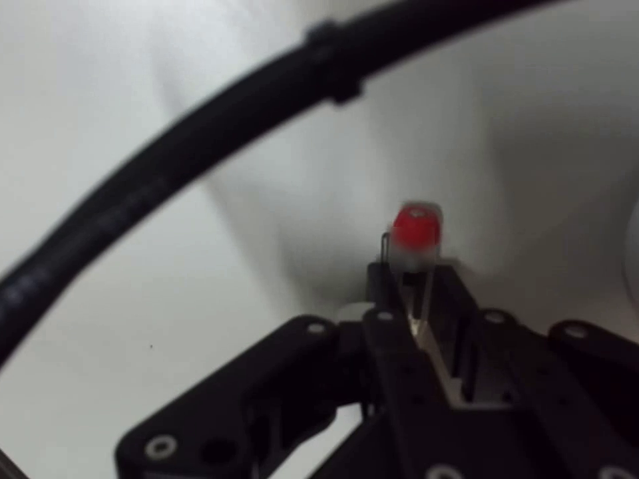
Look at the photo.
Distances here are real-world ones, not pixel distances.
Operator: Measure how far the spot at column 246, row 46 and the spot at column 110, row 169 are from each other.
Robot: About 2.6 in apart.
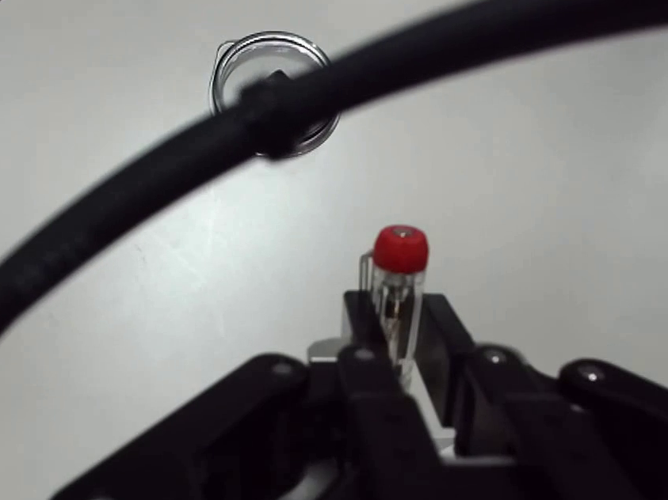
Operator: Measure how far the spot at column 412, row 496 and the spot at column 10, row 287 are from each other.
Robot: About 2.4 in apart.
